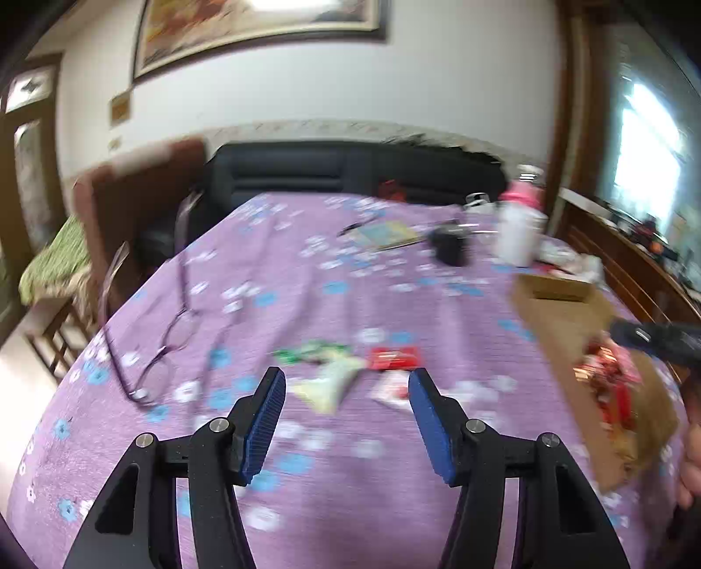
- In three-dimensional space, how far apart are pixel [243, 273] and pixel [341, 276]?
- 13.5cm
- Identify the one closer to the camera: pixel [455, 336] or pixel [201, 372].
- Pixel [201, 372]
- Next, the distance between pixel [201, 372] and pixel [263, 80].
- 179.5cm
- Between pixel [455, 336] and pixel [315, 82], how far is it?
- 168.9cm
